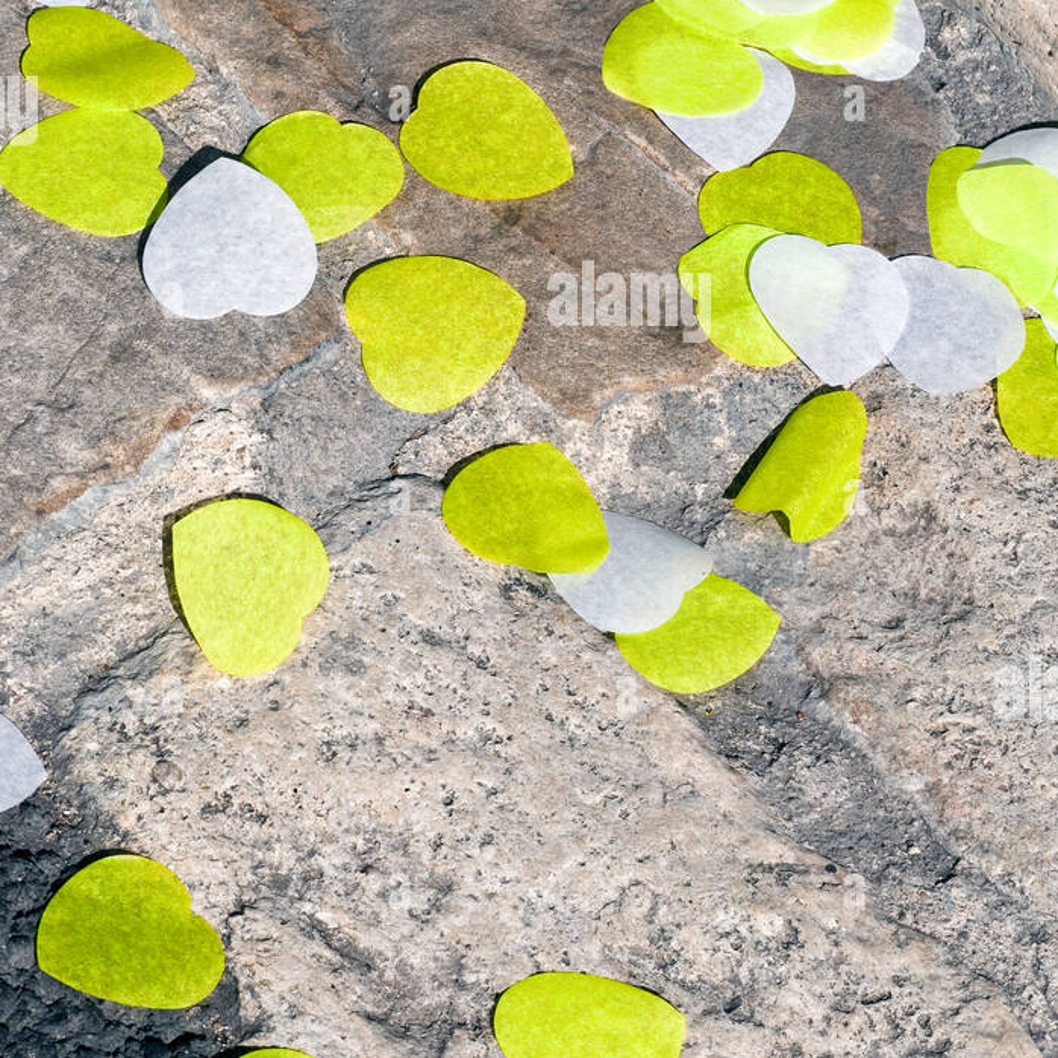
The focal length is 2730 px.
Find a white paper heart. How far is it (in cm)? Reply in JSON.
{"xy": [229, 247], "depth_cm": 78.2}
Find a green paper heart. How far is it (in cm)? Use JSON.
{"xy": [587, 1049], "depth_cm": 68.9}
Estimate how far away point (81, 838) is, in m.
0.704
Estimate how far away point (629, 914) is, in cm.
71.4
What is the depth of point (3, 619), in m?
0.733
